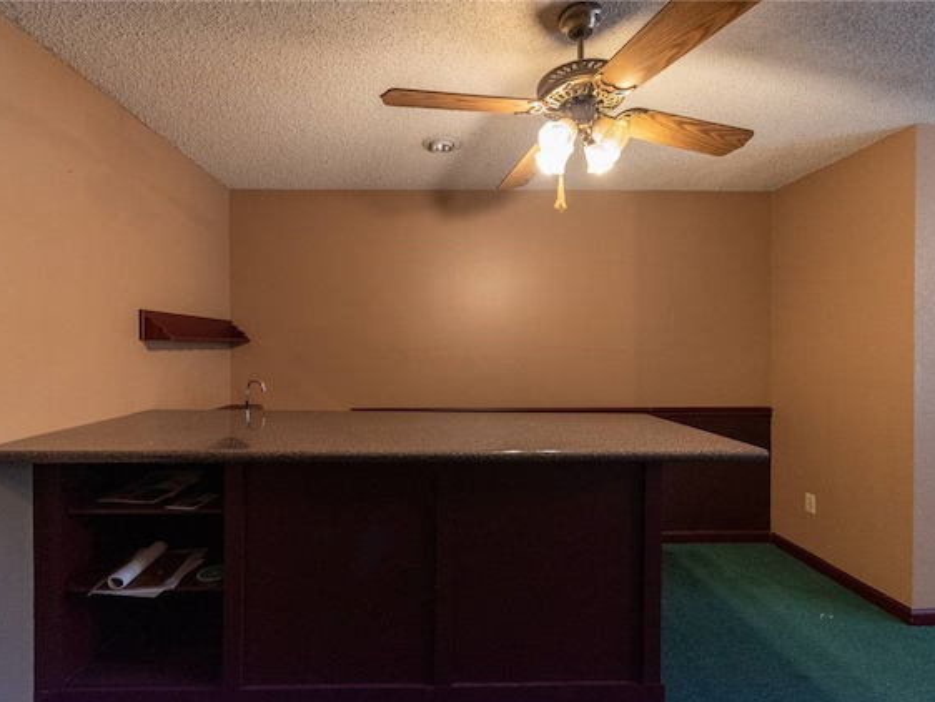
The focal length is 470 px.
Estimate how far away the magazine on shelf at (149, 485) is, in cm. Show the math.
Edges: (104, 504), (200, 470)
Actual span ≈ 37.3 cm
Span in the image = √((200 - 104)² + (504 - 470)²) = 102 px
Depth = focal length × actual span / span in the image = 470 × 37.3 / 102 = 171.9 cm
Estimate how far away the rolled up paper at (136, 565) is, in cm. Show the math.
Edges: (108, 588), (164, 542)
Actual span ≈ 25.6 cm
Span in the image = √((164 - 108)² + (588 - 542)²) = 72 px
Depth = focal length × actual span / span in the image = 470 × 25.6 / 72 = 167.1 cm
